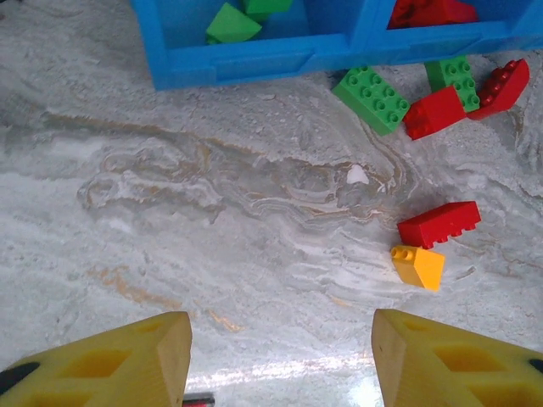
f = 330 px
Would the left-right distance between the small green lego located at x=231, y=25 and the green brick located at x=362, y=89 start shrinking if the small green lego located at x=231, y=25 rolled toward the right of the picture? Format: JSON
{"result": "yes"}

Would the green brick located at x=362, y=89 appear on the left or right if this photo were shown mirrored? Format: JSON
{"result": "left"}

